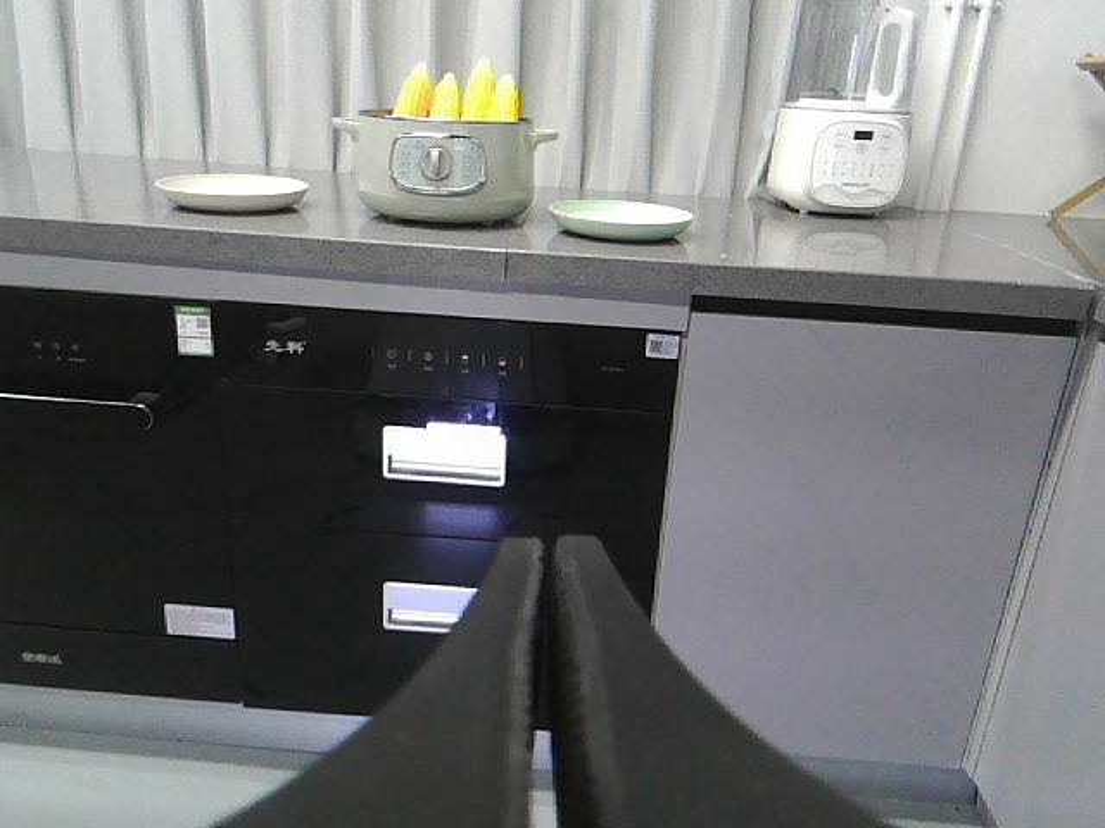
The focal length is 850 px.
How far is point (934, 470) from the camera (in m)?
1.086
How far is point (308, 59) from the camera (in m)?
1.567
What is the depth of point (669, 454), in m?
1.109
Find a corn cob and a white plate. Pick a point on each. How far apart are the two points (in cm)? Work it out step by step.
Corn cob: at (446, 94), depth ≈ 123.8 cm
White plate: at (639, 225), depth ≈ 107.4 cm
Difference across the image ≈ 34.3 cm
Depth difference = 123.8 − 107.4 = 16.4 cm
Straight-line distance = √(difference across the image² + depth difference²) = √(34.3² + 16.4²) = 38.0 cm
